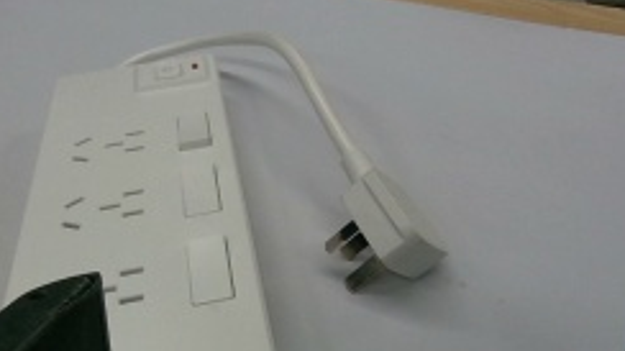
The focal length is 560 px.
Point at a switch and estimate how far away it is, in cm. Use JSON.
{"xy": [208, 249], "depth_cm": 19.5}
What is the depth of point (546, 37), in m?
0.346
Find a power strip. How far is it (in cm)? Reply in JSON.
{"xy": [137, 213], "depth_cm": 21.2}
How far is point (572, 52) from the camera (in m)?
0.330
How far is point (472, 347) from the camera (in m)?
0.189
